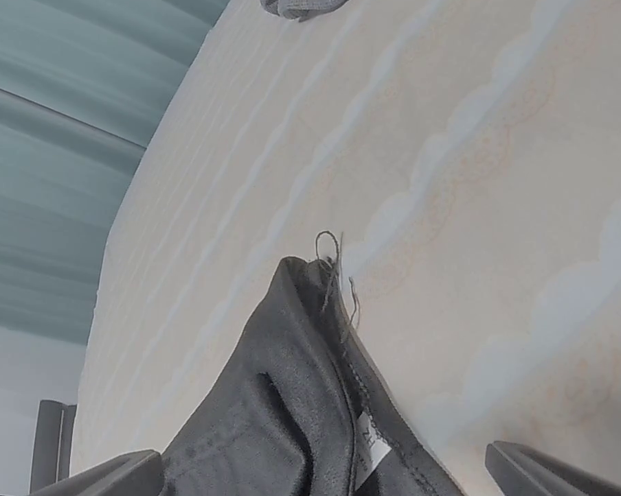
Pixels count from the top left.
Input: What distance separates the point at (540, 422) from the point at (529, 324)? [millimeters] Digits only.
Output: 27
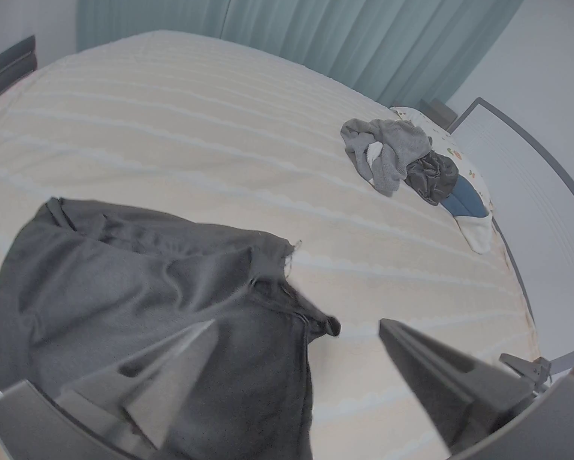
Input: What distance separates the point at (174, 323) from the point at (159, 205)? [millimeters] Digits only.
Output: 122
